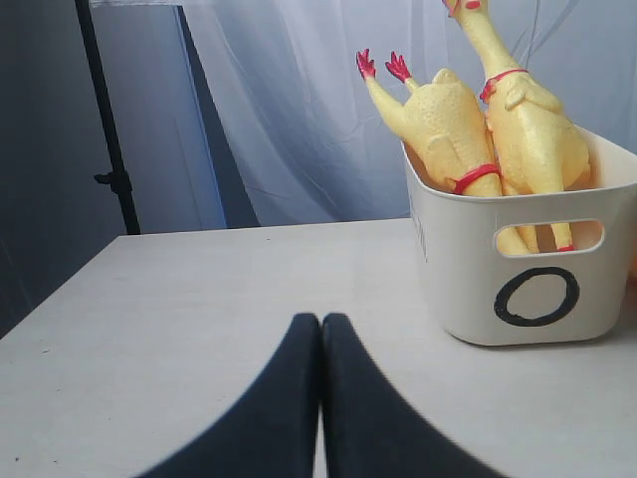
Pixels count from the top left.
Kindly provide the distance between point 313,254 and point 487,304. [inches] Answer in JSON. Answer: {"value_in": 11.1}
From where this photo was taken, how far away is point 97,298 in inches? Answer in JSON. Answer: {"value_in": 24.1}
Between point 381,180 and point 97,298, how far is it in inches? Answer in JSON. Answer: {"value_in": 22.4}
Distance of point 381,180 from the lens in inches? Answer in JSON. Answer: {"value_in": 38.4}
